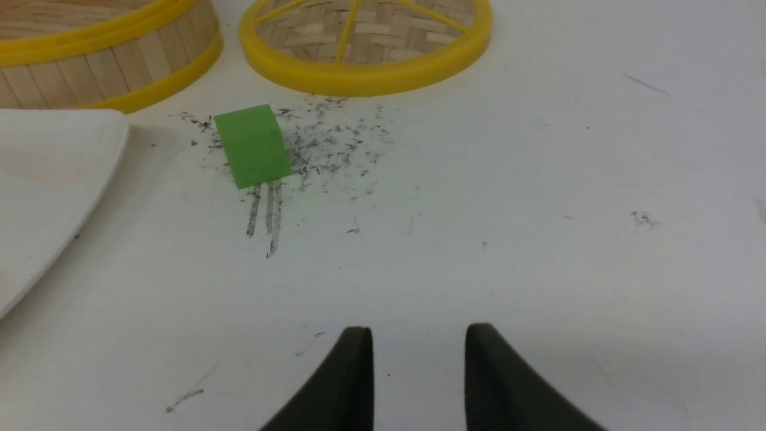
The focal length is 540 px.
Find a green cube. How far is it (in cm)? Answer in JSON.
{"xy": [248, 127], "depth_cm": 32.7}
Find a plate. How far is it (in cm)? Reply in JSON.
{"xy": [62, 145], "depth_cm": 36.7}
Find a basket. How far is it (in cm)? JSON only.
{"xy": [97, 52], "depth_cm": 37.8}
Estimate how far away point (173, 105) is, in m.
0.42
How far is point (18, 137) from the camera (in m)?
0.38
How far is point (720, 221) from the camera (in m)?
0.30
